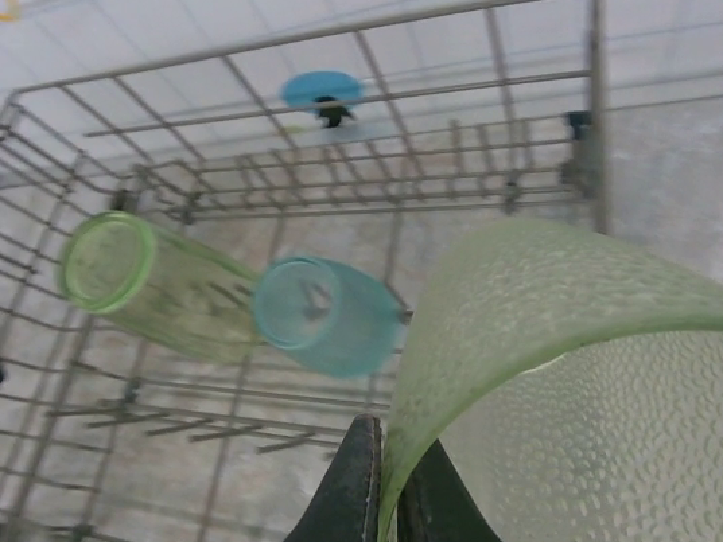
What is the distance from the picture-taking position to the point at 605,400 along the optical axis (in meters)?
0.129

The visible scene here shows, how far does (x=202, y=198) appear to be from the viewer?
549 mm

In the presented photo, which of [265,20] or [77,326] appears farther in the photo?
[77,326]

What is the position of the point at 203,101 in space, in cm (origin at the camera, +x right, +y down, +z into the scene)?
(-17.1, -18.4, 56.8)

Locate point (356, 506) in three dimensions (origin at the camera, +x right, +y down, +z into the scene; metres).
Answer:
(-0.001, 0.028, 0.065)

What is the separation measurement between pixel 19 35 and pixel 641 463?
24.73 inches

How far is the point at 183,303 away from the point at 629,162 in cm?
35.0

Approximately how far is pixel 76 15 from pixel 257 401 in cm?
39.0

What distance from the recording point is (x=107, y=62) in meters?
0.535

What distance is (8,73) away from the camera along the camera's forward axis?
0.570 m

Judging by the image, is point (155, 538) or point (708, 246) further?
point (155, 538)

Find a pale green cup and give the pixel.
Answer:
(590,371)

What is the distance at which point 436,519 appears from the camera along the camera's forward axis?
6.0 centimetres

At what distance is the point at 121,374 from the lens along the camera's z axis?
0.507 m

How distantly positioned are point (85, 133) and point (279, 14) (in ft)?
1.110

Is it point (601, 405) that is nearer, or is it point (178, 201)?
point (601, 405)

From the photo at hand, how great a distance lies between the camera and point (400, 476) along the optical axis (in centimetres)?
7.5

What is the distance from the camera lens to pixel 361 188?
496 mm
